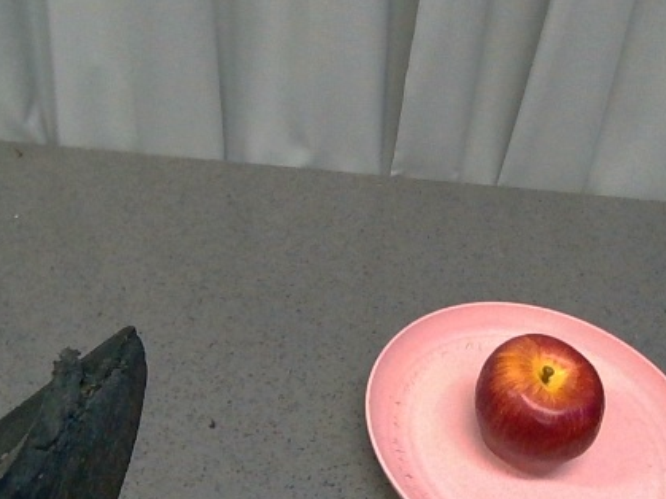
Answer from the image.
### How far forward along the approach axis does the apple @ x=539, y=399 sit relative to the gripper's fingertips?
202 millimetres

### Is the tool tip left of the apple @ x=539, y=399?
yes

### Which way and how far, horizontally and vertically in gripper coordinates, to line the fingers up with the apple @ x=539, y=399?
right by 107 millimetres; down by 210 millimetres

